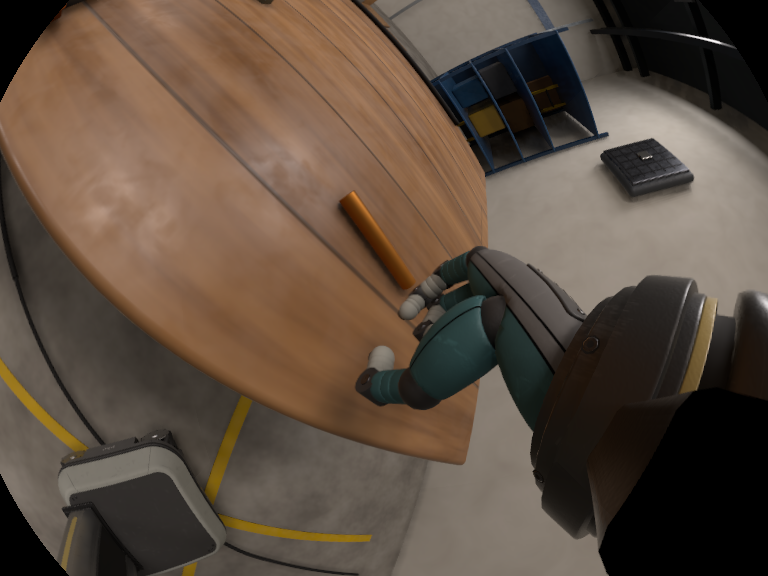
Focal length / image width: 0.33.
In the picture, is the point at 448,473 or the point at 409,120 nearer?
the point at 409,120

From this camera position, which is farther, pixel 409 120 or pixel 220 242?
pixel 409 120

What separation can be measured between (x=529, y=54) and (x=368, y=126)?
5.22m

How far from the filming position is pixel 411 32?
407.8cm

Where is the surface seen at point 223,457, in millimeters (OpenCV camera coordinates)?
(-589, 622, 669)

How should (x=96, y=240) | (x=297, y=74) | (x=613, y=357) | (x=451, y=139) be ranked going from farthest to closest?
(x=451, y=139)
(x=297, y=74)
(x=96, y=240)
(x=613, y=357)

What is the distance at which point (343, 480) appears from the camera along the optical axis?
3.373ft

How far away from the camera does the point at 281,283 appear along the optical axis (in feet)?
0.50

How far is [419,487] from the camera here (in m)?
1.43

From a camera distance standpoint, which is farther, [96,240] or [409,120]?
[409,120]

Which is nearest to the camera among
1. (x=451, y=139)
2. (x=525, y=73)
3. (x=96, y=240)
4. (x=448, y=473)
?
(x=96, y=240)

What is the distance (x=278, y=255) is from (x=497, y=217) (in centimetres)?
306.6

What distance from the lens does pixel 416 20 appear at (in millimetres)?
3770

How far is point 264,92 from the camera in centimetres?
15.9

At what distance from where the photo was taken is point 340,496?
98.3cm

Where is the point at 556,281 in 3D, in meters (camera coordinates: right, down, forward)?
(1.418, -0.053, 1.786)

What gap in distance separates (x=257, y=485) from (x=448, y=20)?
797.2 cm

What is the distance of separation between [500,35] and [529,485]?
25.635 ft

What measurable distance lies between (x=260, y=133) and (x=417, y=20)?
24.212ft

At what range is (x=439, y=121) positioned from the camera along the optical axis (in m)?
0.50

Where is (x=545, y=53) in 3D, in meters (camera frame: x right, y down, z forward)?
(2.507, -3.640, 2.209)

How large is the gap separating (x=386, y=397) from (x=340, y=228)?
0.14 meters

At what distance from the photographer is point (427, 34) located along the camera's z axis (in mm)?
4037
